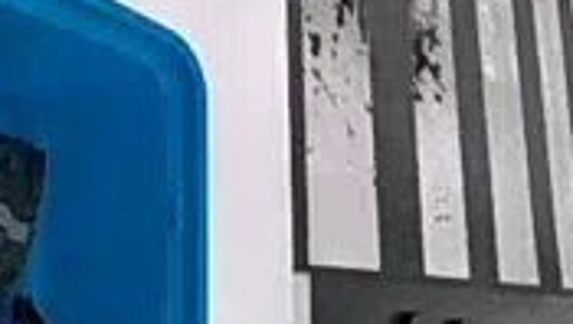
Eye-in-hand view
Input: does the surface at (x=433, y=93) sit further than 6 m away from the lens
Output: No
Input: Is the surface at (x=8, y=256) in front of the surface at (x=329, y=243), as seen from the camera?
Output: Yes
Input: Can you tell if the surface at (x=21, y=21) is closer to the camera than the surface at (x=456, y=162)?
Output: Yes
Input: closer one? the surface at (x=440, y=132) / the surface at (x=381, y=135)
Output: surface at (x=381, y=135)
